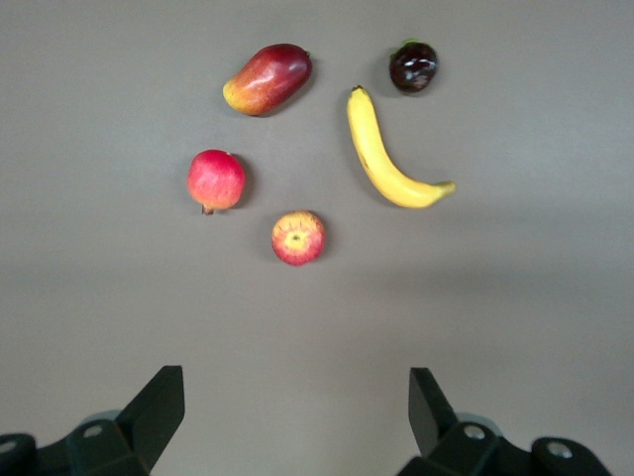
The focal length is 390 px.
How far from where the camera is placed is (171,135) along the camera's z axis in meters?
0.552

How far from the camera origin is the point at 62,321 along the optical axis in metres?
0.614

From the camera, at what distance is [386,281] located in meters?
0.570

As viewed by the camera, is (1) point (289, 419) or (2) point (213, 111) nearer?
(2) point (213, 111)

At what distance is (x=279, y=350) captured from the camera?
1.965 ft

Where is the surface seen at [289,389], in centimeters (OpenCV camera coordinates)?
(-4.8, 23.3, 60.9)

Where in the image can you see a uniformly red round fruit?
[215,180]

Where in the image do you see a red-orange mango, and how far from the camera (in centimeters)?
[266,79], 48.1 centimeters

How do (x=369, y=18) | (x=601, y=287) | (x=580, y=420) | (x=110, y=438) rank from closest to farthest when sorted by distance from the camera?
(x=110, y=438), (x=369, y=18), (x=601, y=287), (x=580, y=420)

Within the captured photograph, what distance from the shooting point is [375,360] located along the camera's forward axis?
591 millimetres

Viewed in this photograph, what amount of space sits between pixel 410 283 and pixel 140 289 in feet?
1.364

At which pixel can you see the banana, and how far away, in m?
[382,159], 0.503 m

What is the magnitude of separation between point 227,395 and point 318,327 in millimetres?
190

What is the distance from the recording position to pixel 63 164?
0.569 metres

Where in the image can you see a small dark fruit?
(414, 67)

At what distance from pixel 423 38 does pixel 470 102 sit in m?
0.106

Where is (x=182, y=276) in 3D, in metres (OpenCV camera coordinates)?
(-0.211, 0.052, 0.588)

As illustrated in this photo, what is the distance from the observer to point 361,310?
1.902 ft

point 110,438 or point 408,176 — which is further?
point 408,176

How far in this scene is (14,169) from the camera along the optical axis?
1.885 ft

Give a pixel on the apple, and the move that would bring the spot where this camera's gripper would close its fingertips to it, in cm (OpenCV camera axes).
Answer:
[298,238], offset (-1.8, -6.7, 33.9)

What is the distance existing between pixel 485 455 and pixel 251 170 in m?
0.506
